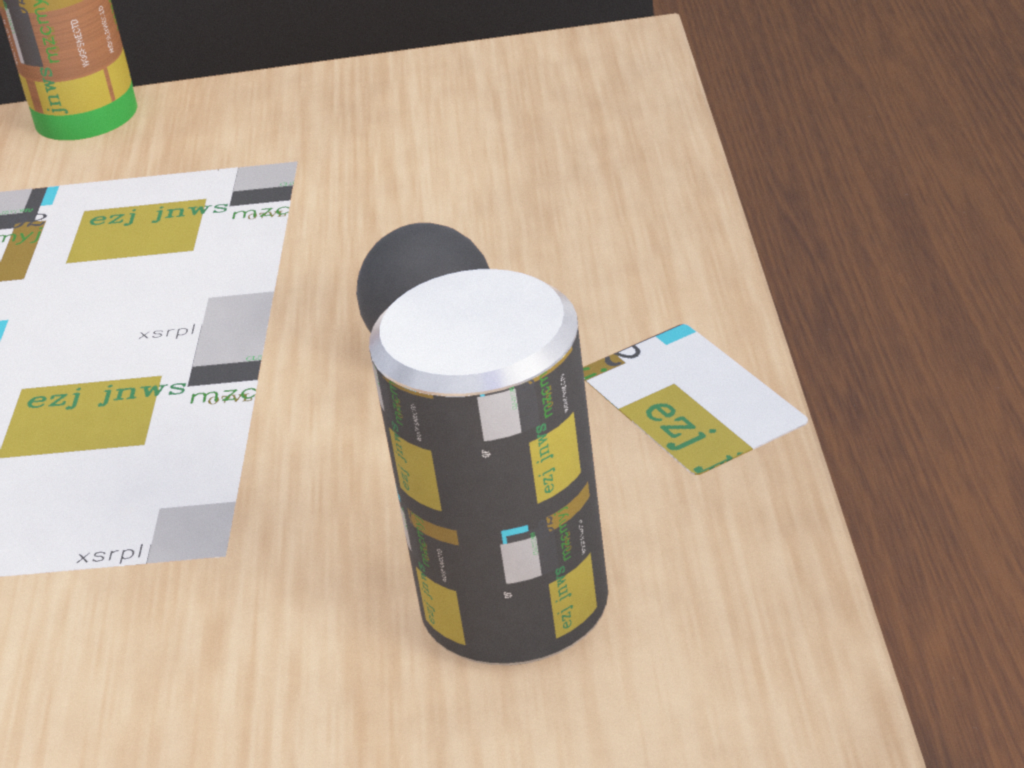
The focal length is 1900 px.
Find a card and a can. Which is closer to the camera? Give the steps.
Card: pixel (692, 398), depth ~ 74.9 cm
Can: pixel (493, 463), depth ~ 58.5 cm
Depths: 58.5 < 74.9
Closer: can
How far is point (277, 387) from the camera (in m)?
0.789
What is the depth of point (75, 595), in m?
0.697
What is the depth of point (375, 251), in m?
0.769
